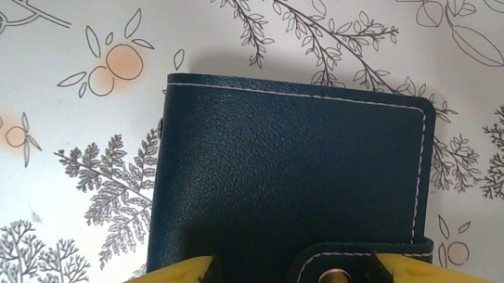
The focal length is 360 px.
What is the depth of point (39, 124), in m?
0.12
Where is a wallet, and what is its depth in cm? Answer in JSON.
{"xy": [287, 180], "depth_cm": 9.6}
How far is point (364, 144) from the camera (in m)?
0.10
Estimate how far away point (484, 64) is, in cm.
11.9
